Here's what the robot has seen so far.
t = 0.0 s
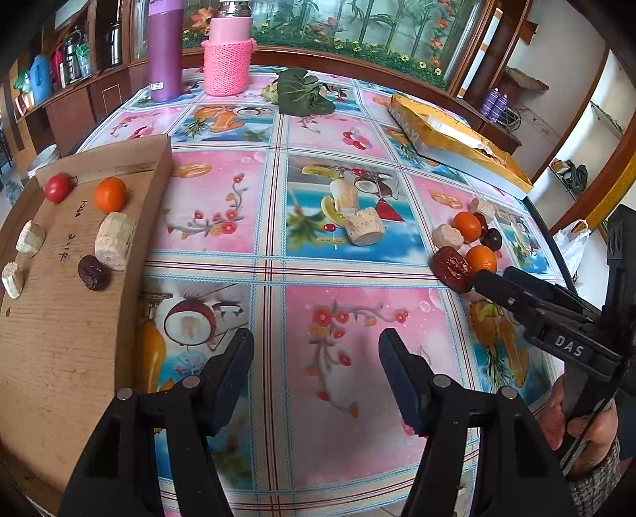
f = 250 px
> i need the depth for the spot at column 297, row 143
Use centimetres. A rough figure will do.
about 25 cm
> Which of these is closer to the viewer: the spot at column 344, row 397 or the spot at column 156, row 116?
the spot at column 344, row 397
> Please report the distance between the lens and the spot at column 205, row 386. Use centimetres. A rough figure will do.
about 7 cm
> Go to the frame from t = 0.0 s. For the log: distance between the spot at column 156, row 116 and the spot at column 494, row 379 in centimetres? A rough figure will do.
about 51 cm
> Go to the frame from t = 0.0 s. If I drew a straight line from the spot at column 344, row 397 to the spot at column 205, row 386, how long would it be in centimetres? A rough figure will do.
about 8 cm
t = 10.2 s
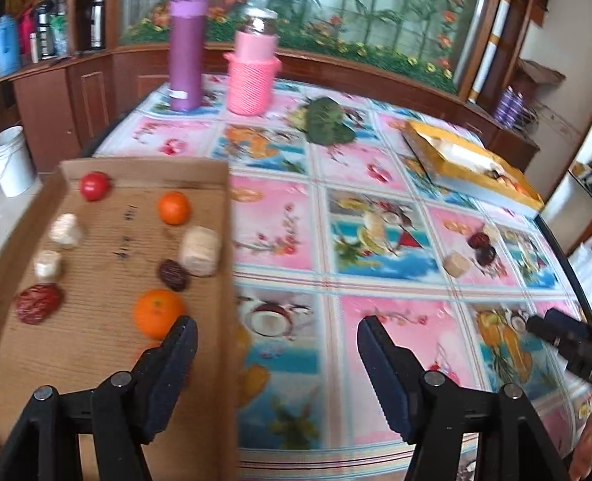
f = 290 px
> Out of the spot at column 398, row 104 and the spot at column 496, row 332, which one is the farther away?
the spot at column 398, row 104
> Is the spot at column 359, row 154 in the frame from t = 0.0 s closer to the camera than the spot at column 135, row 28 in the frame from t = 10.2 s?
yes
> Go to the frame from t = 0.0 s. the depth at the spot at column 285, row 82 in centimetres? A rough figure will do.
about 27 cm
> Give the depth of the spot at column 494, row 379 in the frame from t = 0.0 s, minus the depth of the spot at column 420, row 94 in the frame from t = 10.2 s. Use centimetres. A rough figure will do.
-107 cm
